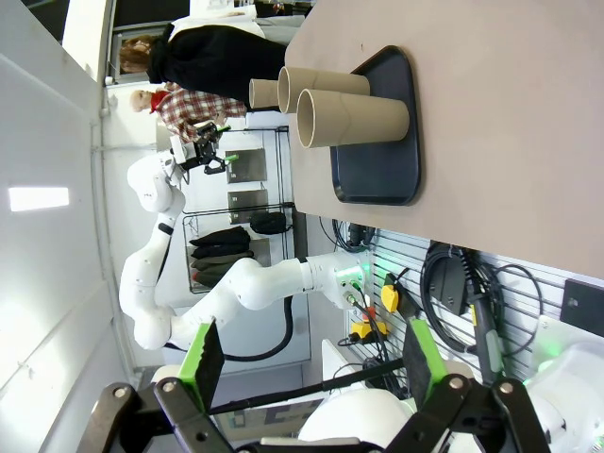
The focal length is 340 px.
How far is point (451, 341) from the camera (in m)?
0.648
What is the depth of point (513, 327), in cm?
48.5
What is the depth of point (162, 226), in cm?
96.6
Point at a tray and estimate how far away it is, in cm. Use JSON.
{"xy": [372, 174], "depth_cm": 63.0}
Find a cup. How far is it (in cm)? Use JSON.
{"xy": [334, 118], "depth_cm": 44.2}
